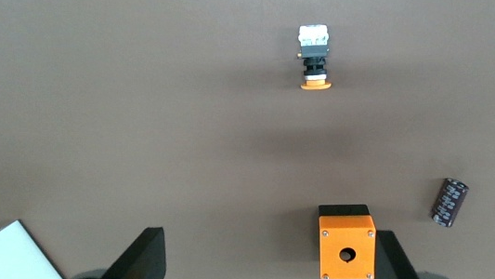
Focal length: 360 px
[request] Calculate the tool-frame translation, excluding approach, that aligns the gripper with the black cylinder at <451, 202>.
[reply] 0.23 m right, 0.11 m down
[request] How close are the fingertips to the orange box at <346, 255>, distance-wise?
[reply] approx. 0.35 m
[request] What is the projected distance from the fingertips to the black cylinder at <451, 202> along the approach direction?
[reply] approx. 0.32 m
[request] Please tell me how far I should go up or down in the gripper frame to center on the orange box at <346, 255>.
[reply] 0.17 m down
